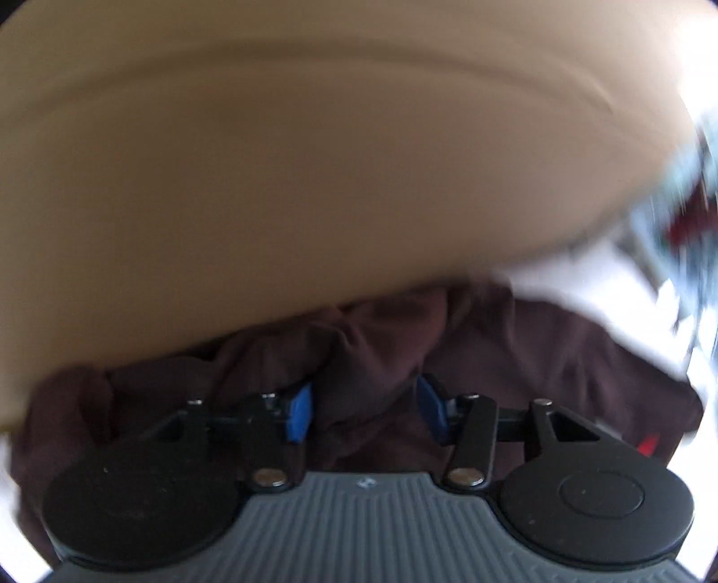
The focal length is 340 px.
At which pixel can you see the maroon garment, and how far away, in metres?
(515, 358), 0.166 metres

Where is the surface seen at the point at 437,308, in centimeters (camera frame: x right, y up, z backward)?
(3.7, -0.4, -17.1)

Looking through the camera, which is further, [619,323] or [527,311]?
[619,323]

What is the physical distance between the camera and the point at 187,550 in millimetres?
37

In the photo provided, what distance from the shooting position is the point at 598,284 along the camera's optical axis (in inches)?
9.86

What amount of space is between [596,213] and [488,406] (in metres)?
0.222

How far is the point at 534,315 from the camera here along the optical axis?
18.4cm

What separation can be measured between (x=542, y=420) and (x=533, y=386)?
3.68 inches

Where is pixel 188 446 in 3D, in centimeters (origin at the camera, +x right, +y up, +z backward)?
(-3.9, -3.2, -6.2)

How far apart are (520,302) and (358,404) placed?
11.7 centimetres

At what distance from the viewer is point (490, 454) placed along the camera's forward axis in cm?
6.7

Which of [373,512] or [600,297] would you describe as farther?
[600,297]

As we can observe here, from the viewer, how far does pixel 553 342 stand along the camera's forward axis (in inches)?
6.96

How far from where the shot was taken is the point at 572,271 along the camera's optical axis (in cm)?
25.0

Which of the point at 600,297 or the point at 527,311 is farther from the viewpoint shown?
the point at 600,297

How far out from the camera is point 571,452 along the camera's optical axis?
2.38 inches

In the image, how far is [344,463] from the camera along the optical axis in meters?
0.140

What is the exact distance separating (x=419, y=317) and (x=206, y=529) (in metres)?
0.139
